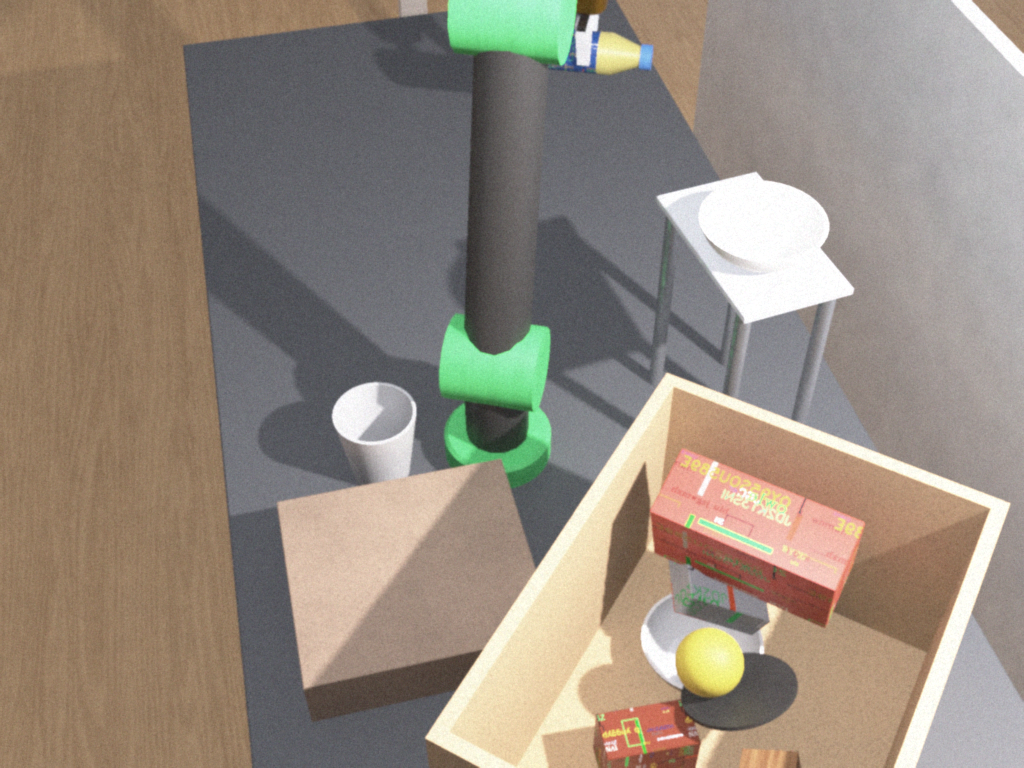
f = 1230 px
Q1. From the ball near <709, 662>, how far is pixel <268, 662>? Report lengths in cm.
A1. 41.3cm.

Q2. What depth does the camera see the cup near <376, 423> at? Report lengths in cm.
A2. 129.2cm.

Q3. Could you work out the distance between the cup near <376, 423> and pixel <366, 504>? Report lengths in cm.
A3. 12.7cm.

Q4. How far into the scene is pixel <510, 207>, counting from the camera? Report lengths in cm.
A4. 109.6cm.

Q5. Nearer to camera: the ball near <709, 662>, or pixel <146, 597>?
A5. The ball near <709, 662>.

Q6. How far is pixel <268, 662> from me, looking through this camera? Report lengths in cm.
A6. 113.9cm.

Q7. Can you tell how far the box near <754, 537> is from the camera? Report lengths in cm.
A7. 99.6cm.

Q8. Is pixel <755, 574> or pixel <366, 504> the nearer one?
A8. Pixel <755, 574>.

